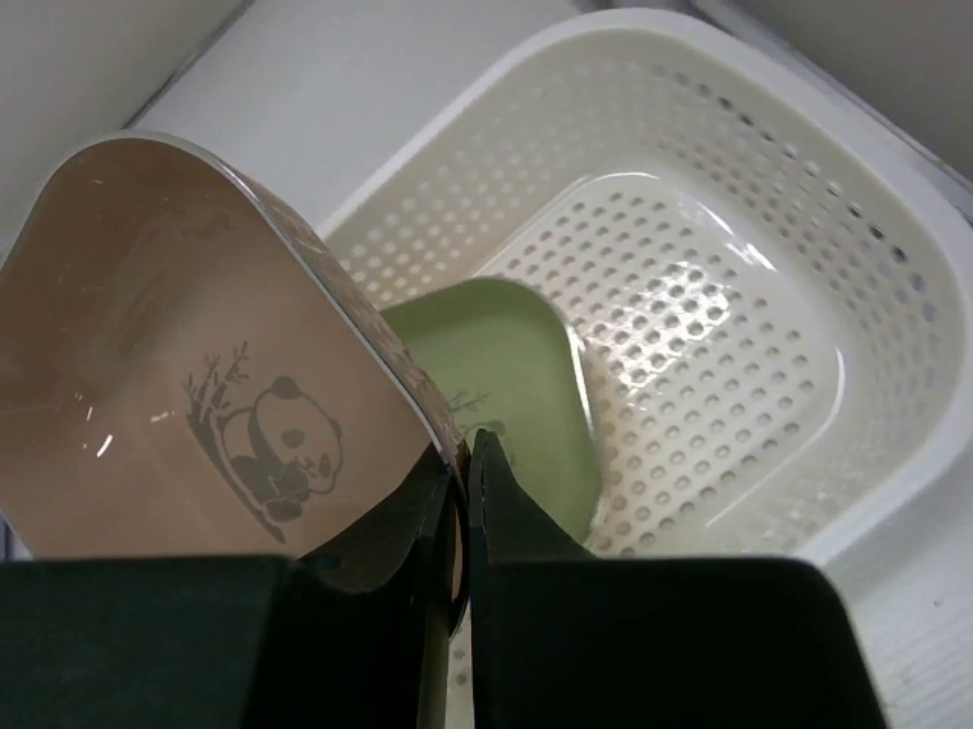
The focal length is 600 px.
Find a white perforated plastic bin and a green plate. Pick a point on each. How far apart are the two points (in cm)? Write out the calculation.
White perforated plastic bin: at (757, 274), depth ≈ 28.8 cm
Green plate: at (497, 350), depth ≈ 30.5 cm
Gap in the image plane ≈ 13.0 cm
Depth gap = 30.5 − 28.8 = 1.7 cm
Total distance = √(gap in the image plane² + depth gap²) = √(13.0² + 1.7²) = 13.1 cm
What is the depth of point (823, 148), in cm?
22.4
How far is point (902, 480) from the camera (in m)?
0.191
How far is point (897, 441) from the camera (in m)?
0.219
